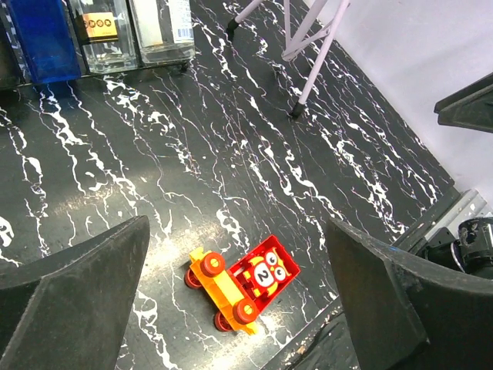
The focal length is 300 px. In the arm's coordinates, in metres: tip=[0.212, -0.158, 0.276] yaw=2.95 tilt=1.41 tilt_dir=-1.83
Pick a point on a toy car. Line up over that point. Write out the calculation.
Toy car: at (243, 289)
Going straight down, the gripper lands at: (156, 303)
Offset right in the picture ≈ 0.104 m
Offset up in the picture ≈ 0.021 m
Picture right, in the arm's axes = (cos(yaw), sin(yaw)) = (cos(2.95), sin(2.95)) = (-0.982, 0.190)
Picture up, in the arm's axes = (-sin(yaw), cos(yaw)) = (-0.190, -0.982)
Move = offset right · picture right + offset up · picture up = 0.104 · (-0.982, 0.190) + 0.021 · (-0.190, -0.982) = (-0.106, -0.001) m
Goal = tip + move = (0.212, -0.158) + (-0.106, -0.001) = (0.106, -0.159) m
Distance to move = √((-0.106)² + (-0.001)²) = 0.106 m
Lined up to begin with (within 0.02 m)? 0.106 ≥ 0.02, so no
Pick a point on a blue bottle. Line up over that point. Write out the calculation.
Blue bottle: at (38, 19)
Going straight down, the gripper lands at: (156, 303)
Offset right in the picture ≈ -0.201 m
Offset up in the picture ≈ 0.308 m
Picture right, in the arm's axes = (cos(yaw), sin(yaw)) = (cos(2.95), sin(2.95)) = (-0.982, 0.190)
Picture up, in the arm's axes = (-sin(yaw), cos(yaw)) = (-0.190, -0.982)
Move = offset right · picture right + offset up · picture up = -0.201 · (-0.982, 0.190) + 0.308 · (-0.190, -0.982) = (0.139, -0.341) m
Goal = tip + move = (0.212, -0.158) + (0.139, -0.341) = (0.351, -0.499) m
Distance to move = √(0.139² + (-0.341)²) = 0.368 m
Lined up to begin with (within 0.02 m)? 0.368 ≥ 0.02, so no
